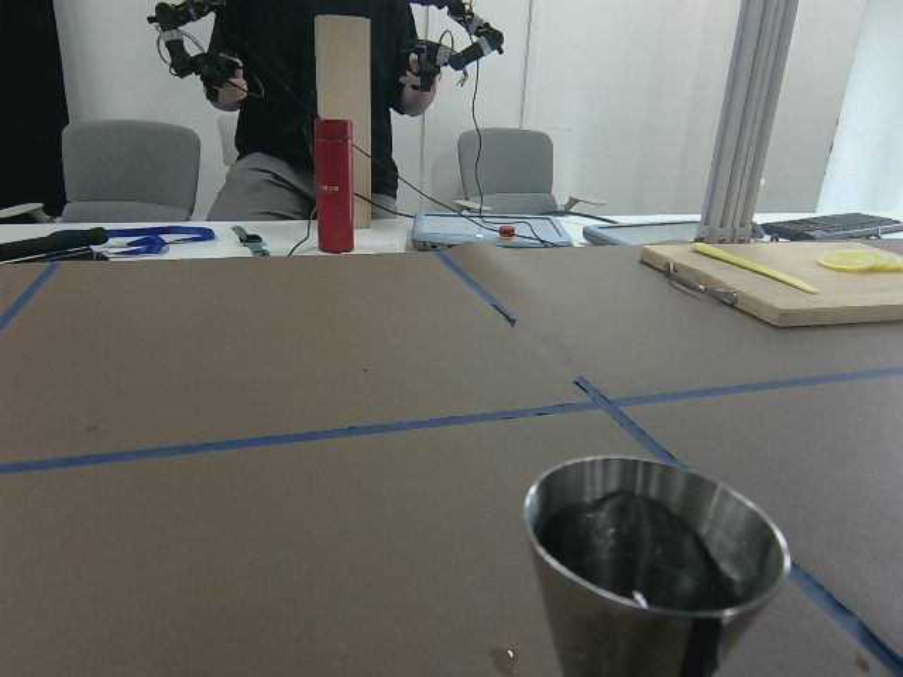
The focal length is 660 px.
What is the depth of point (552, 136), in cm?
278.3
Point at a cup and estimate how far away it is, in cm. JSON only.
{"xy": [656, 563], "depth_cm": 14.4}
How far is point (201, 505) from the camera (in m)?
0.31
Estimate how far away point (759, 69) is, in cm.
77.9
